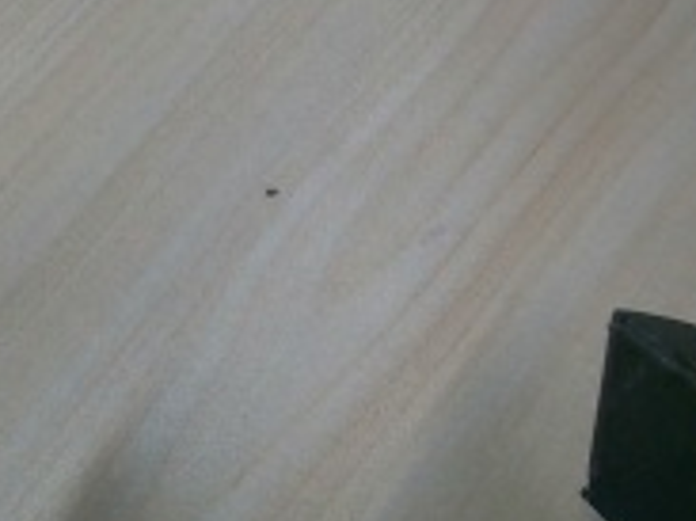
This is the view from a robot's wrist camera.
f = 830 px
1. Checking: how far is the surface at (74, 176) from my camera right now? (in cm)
Approximately 13.8cm
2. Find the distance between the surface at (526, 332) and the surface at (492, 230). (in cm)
Approximately 1.7cm
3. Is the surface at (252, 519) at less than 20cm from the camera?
Yes
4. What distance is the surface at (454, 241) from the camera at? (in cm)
Approximately 13.1cm
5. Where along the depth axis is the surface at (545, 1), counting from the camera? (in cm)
Approximately 15.1cm
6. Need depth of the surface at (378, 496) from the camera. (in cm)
Approximately 11.4cm
